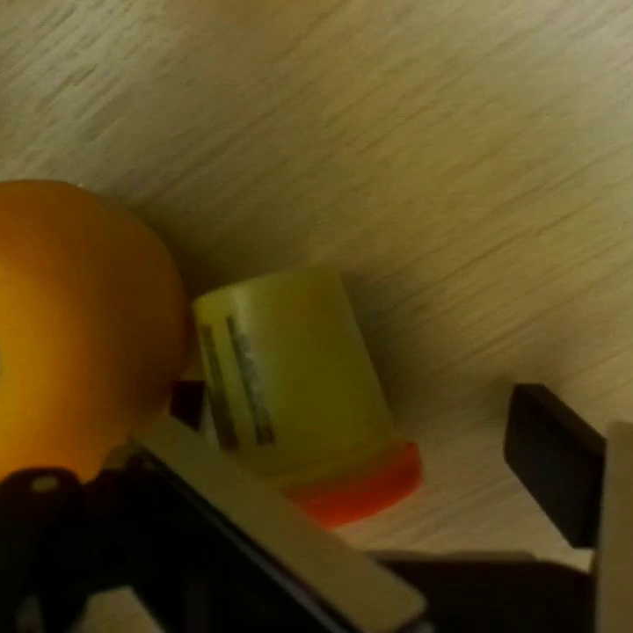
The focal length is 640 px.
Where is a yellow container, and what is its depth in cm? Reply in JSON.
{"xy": [302, 377], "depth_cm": 13.8}
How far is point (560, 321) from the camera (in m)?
0.166
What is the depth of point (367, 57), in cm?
16.3
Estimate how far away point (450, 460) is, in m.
0.179
